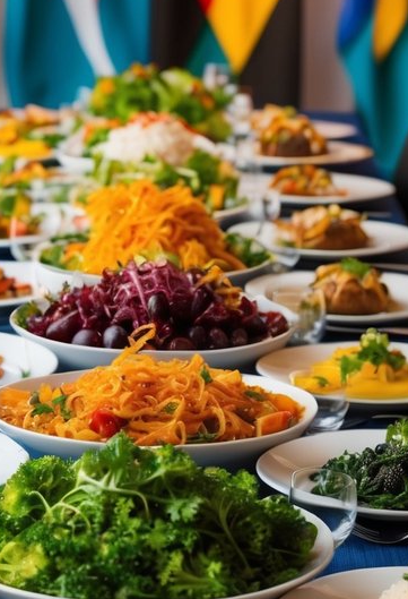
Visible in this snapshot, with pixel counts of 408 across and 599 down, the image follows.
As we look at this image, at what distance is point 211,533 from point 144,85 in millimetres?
2833

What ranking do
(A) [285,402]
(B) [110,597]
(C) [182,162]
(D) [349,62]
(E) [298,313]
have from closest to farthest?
(B) [110,597], (A) [285,402], (E) [298,313], (C) [182,162], (D) [349,62]

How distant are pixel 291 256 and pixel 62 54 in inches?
139

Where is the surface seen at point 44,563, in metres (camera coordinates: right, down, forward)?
(-0.15, 0.25, 1.49)

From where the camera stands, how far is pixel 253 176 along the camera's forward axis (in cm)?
357

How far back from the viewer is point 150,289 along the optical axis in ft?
7.48

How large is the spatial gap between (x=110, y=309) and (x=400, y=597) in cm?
90

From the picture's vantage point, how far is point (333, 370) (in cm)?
234

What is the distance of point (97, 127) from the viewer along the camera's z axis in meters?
3.90

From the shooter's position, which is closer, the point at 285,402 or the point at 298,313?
the point at 285,402

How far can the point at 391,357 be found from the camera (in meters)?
2.31

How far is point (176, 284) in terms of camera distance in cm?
229

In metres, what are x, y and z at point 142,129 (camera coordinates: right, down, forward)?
(-0.13, -0.37, 3.51)

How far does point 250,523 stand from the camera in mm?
1541

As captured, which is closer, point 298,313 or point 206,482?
point 206,482

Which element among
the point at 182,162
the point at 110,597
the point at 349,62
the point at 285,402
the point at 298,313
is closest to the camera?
the point at 110,597

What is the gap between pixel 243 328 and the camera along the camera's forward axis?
2312mm

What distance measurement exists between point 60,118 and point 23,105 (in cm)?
160

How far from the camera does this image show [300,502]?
1675mm

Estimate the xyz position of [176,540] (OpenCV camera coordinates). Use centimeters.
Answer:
(-3, 22, 149)

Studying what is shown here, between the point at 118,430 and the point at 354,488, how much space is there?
0.32 meters

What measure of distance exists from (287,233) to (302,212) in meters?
0.15

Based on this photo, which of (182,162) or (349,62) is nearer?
(182,162)
